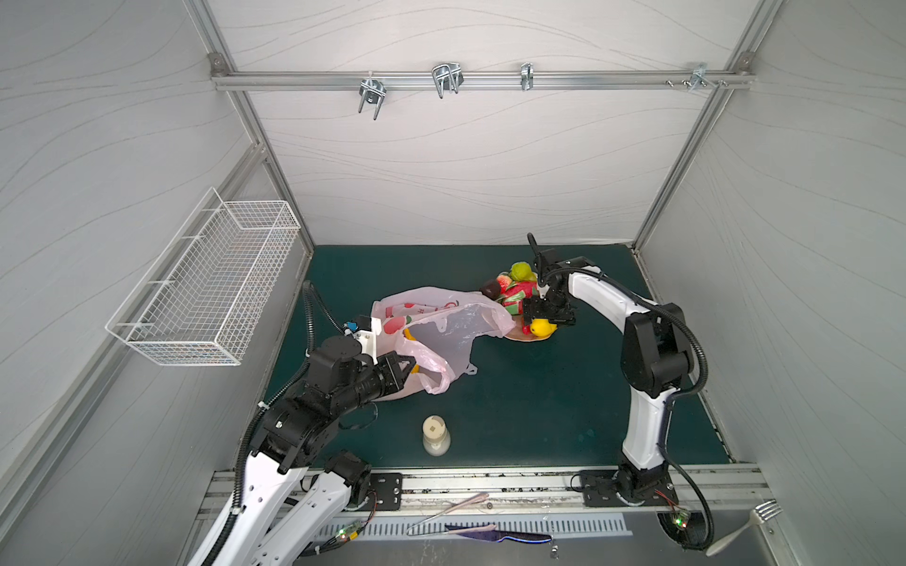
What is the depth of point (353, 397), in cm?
53.5
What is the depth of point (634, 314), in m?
0.558
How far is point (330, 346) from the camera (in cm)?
49.7
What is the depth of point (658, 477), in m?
0.661
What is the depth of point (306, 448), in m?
0.444
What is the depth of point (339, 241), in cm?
126.0
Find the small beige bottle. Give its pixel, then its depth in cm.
(437, 439), 73.7 cm
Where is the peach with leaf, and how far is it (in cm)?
(504, 280), 102.3 cm
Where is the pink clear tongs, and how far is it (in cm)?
(466, 502), 73.4 cm
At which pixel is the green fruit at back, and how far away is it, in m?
(520, 272), 1.032 m
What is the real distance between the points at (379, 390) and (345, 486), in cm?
21.0
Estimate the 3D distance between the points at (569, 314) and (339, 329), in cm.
56.4
